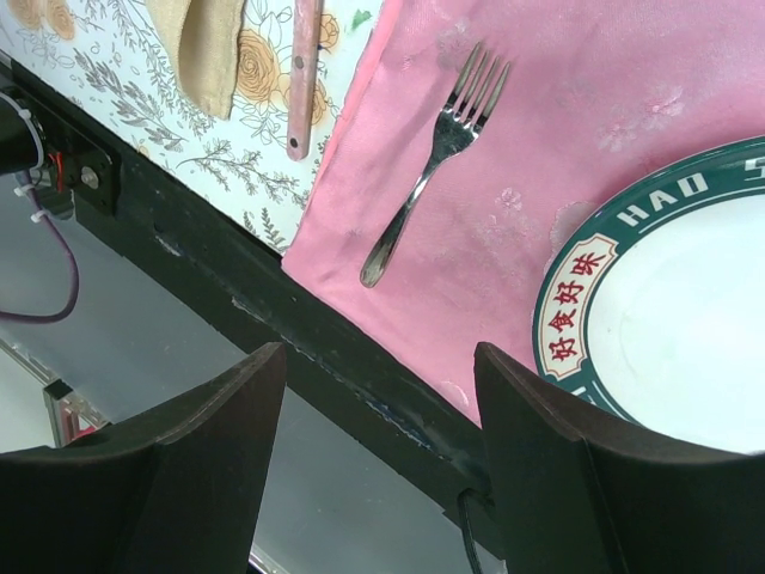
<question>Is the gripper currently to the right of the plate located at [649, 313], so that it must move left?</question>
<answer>no</answer>
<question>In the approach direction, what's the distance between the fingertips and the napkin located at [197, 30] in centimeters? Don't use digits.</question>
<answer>twenty-two centimetres</answer>
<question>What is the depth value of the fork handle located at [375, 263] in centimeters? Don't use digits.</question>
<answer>thirty centimetres</answer>
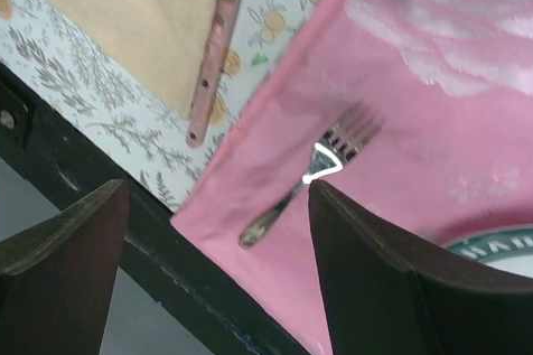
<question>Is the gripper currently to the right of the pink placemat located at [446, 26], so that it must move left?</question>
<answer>no</answer>
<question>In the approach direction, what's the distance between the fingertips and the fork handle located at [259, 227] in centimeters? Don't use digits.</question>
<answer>eight centimetres</answer>
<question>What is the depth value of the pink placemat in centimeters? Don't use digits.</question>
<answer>twenty-one centimetres</answer>
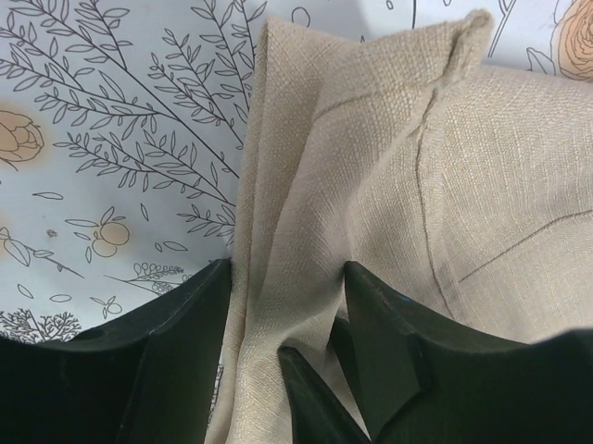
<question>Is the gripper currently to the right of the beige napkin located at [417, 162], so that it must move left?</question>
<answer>no</answer>
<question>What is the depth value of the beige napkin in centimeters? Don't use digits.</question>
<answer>thirteen centimetres</answer>
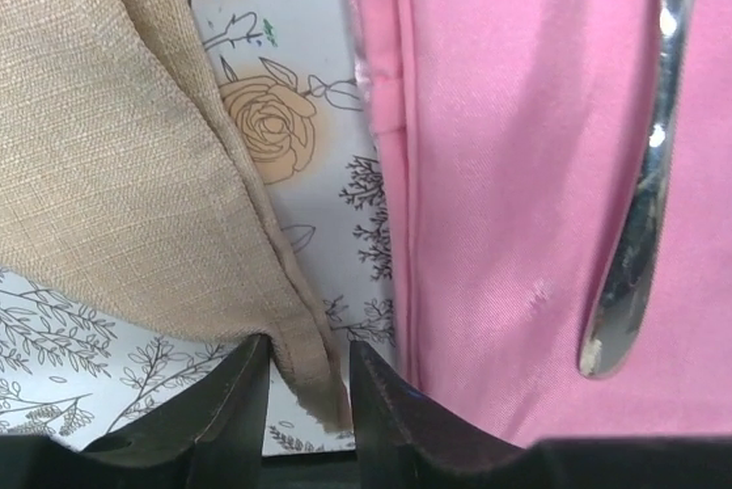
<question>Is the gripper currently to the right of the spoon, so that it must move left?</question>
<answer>no</answer>
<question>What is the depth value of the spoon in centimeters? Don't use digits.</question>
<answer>thirteen centimetres</answer>
